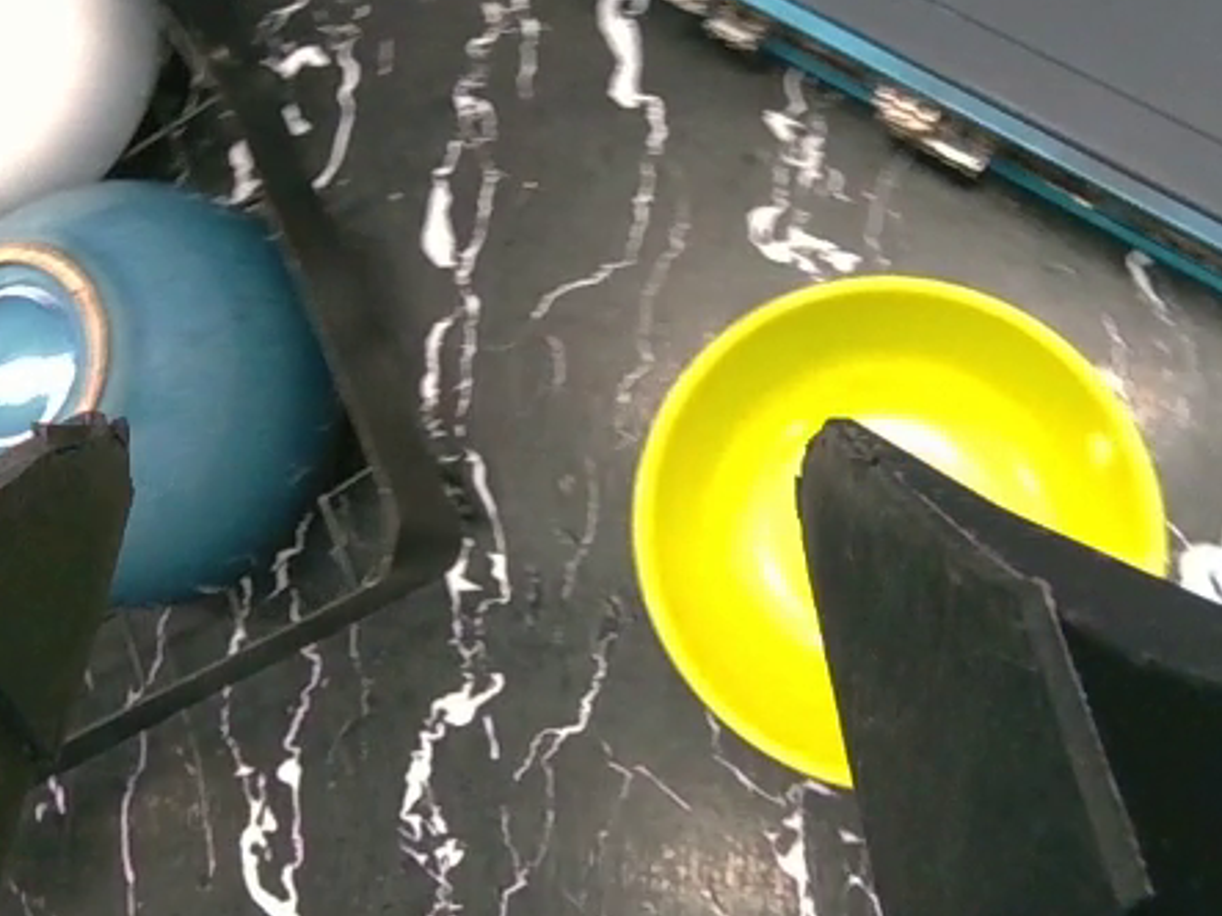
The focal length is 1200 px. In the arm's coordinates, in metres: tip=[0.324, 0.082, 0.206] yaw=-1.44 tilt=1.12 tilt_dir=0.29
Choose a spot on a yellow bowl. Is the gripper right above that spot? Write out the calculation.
Yellow bowl: pixel (900, 354)
Where the gripper would land: (672, 501)
Offset right in the image ≈ 0.054 m
Offset up in the image ≈ 0.034 m
Image right, in the arm's axes = (cos(yaw), sin(yaw)) = (cos(-1.44), sin(-1.44)) = (0.130, -0.991)
Image up, in the arm's axes = (-sin(yaw), cos(yaw)) = (0.991, 0.130)
Move = offset right × image right + offset up × image up = 0.054 × (0.130, -0.991) + 0.034 × (0.991, 0.130) = (0.041, -0.049) m
Target = tip + move = (0.324, 0.082) + (0.041, -0.049) = (0.365, 0.033) m
Distance to move = √(0.041² + (-0.049)²) = 0.064 m
Lined up (within 0.02 m)? 0.064 ≥ 0.02, so no
